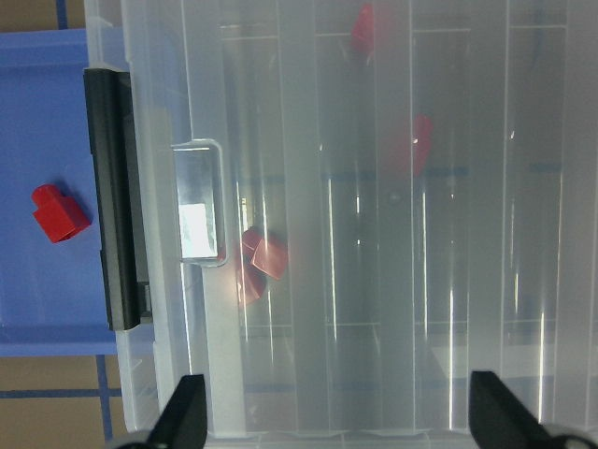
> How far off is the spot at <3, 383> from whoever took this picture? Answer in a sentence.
It's about 50.4 cm away.
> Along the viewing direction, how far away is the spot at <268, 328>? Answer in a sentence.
It's roughly 29.8 cm from the lens.
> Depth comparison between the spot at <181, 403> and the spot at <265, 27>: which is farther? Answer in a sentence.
The spot at <265, 27> is the more distant one.
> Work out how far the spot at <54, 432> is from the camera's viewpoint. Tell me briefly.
Estimated at 51.2 cm.
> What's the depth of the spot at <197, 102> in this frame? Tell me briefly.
Around 28.3 cm.
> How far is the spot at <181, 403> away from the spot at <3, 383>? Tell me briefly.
Estimated: 51.0 cm.
